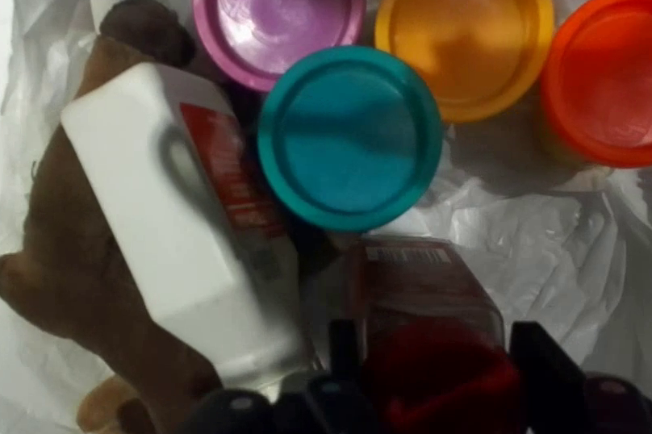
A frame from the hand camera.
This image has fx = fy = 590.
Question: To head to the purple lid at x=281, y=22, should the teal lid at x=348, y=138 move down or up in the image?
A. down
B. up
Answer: B

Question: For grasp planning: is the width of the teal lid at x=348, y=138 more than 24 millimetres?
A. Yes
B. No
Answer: A

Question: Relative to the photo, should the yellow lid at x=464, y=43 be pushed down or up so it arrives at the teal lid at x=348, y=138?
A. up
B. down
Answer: B

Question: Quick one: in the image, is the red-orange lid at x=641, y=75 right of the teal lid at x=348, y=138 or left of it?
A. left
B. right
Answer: B

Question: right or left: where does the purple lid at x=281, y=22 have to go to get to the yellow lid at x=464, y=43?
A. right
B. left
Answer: A

